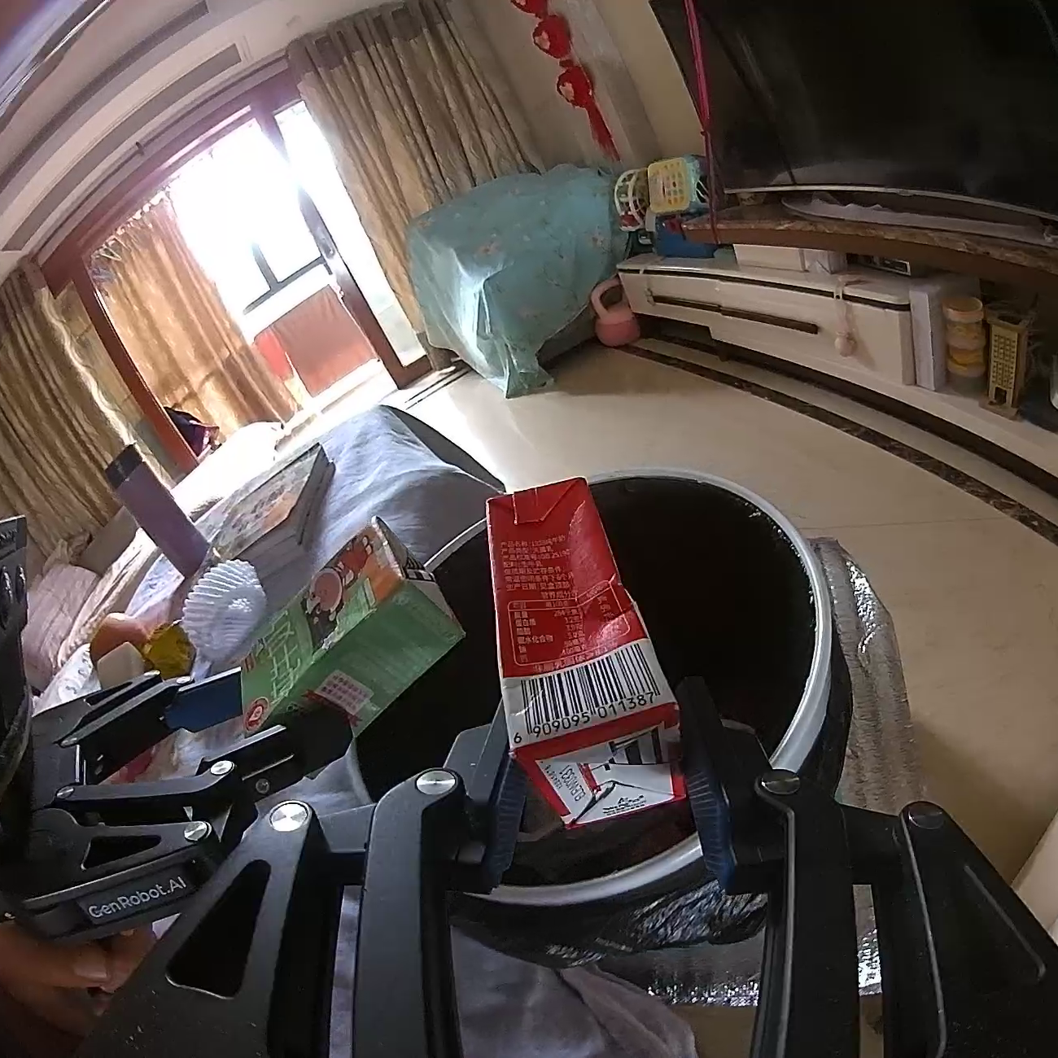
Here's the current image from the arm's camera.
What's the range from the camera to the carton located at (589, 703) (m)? Close to 0.087 m.
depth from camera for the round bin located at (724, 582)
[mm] The depth is 209 mm.
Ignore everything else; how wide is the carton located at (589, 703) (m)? About 0.030 m.
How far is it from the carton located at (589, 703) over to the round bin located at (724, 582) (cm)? They're about 13.5 cm apart.
